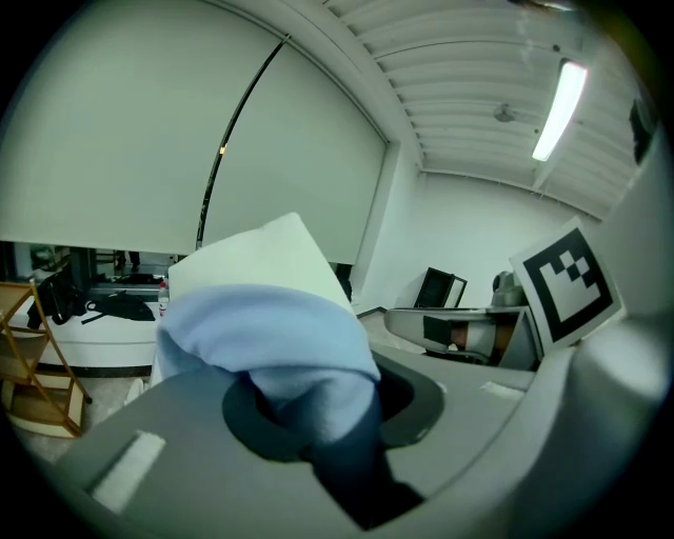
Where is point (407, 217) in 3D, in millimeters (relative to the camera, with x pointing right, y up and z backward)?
(1250, 899, -2531)

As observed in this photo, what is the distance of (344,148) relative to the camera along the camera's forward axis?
1364mm

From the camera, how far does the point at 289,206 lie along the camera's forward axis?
1165mm

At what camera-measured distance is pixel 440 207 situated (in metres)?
2.312

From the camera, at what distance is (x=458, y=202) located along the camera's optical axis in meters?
2.135

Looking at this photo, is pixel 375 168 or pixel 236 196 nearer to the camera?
pixel 236 196

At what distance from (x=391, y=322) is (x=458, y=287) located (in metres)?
2.581

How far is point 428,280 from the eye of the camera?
2187 millimetres

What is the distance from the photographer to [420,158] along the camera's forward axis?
2.160 meters

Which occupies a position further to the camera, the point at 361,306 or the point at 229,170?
the point at 361,306

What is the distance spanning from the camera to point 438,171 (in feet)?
7.210

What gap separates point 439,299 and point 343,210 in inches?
73.68

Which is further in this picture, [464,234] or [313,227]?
[464,234]

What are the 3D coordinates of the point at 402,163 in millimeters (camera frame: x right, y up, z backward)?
(968, 1502, -1910)

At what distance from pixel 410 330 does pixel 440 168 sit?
322.1 cm

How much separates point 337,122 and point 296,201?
2.988 ft

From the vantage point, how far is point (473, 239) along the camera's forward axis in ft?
6.668

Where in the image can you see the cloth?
(269, 326)
